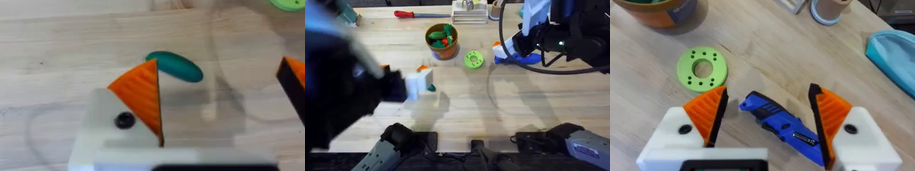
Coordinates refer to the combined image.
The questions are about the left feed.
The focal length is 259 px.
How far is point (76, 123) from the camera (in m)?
0.39
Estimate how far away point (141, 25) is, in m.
0.42
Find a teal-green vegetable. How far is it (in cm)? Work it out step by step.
Position in the image: (174, 66)
Edge pixels: (149, 53), (203, 77)
Span in pixels = sqrt((203 - 149)^2 + (77 - 53)^2) = 59 px
True span: about 9.0 cm
Distance = focal length * true span / span in pixels = 259 * 9.0 / 59 = 39.5 cm
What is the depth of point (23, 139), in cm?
38.7
